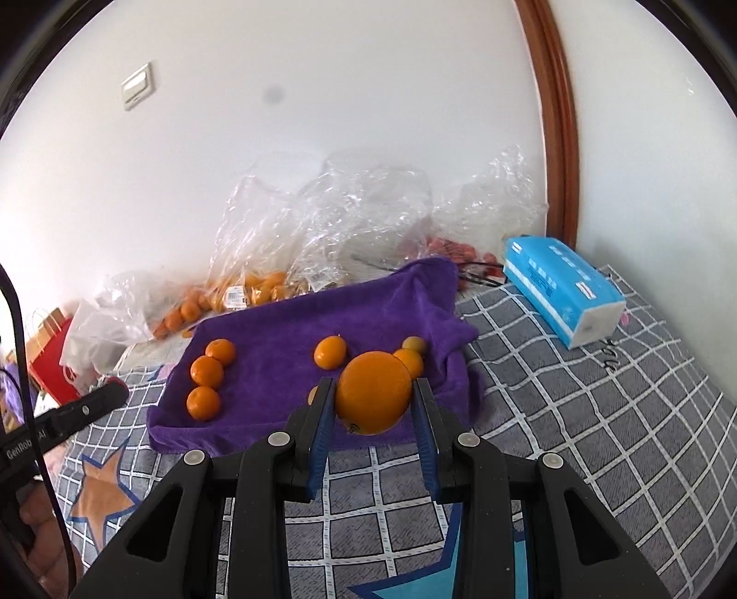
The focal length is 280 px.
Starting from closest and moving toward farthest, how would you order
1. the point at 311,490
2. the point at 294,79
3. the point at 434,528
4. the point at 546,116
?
1. the point at 311,490
2. the point at 434,528
3. the point at 294,79
4. the point at 546,116

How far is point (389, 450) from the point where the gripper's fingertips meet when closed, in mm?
118

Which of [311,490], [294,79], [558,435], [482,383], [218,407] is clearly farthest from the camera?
[294,79]

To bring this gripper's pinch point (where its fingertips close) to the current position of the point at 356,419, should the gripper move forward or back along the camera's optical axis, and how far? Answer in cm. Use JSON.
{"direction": "back", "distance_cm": 2.8}

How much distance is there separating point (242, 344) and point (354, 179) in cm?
26.4

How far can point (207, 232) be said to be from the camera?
1.564 feet

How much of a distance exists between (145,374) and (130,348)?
15.7cm

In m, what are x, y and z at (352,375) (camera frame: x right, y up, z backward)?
(-0.008, -0.024, -0.108)

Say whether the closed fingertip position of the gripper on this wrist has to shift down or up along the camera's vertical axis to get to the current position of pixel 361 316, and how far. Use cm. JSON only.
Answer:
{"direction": "up", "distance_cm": 3.4}

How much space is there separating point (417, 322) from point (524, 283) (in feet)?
0.474

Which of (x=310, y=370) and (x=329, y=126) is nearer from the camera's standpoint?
(x=310, y=370)

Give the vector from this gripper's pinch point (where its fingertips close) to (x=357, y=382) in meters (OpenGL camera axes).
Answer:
(-0.008, 0.011, 0.024)

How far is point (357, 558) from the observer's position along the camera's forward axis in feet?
0.468

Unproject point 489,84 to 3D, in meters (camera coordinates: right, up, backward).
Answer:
(0.212, 0.424, -0.362)

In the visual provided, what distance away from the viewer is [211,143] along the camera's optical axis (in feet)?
1.261

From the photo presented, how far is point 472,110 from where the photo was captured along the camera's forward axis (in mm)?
395

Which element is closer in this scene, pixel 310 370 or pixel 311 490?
pixel 311 490

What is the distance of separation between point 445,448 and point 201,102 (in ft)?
1.971

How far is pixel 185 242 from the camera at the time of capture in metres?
0.480

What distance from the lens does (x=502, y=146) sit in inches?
17.05

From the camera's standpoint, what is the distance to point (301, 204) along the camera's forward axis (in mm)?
427

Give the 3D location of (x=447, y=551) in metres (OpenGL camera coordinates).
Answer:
(0.049, -0.160, -0.137)

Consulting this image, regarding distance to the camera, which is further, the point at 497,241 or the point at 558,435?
the point at 497,241

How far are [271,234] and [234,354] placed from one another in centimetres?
21.0

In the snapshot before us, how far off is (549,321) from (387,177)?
245 millimetres

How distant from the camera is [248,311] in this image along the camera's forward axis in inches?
14.93

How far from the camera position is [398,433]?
21.4cm
